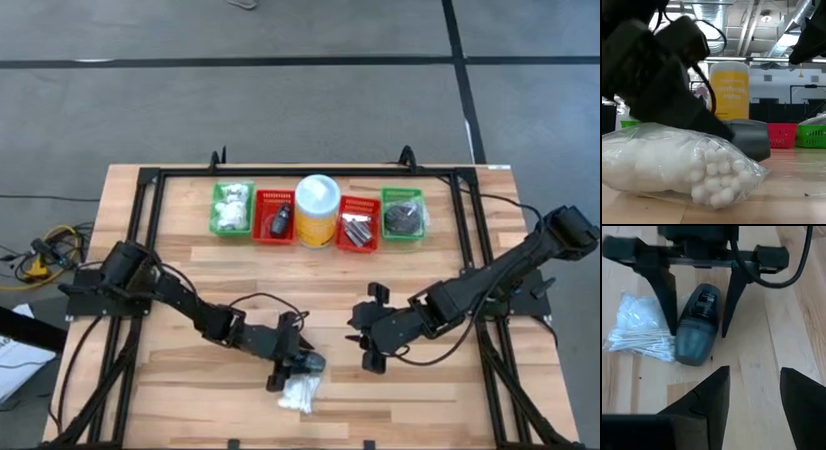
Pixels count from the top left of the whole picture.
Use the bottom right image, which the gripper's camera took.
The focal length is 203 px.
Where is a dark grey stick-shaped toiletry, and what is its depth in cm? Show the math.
Pixel: (696, 328)
Endpoints: (679, 318), (717, 331)
Span in the image = √((717 - 679)² + (331 - 318)²) = 40 px
Physical span ≈ 4.5 cm
Distance = focal length × physical span / span in the image = 203 × 4.5 / 40 = 22.8 cm
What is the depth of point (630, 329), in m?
0.241
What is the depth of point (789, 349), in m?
0.243
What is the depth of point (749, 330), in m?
0.257
